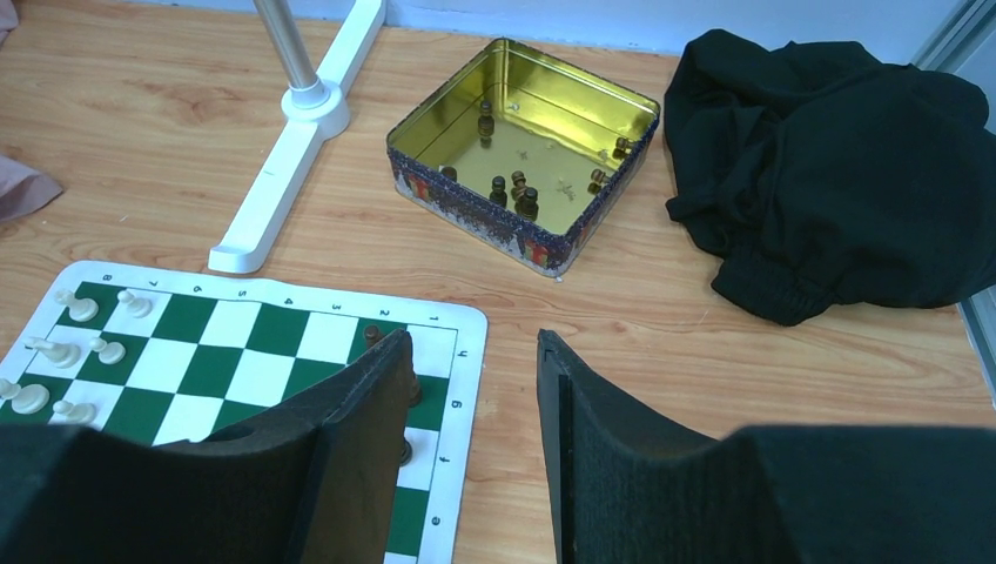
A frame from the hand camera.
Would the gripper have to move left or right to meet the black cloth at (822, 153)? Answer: right
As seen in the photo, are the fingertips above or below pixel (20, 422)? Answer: above
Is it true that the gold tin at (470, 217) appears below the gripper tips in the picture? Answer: no
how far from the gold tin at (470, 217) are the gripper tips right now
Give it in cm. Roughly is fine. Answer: about 26 cm
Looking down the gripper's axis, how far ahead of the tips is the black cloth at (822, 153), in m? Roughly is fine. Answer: about 0.19 m
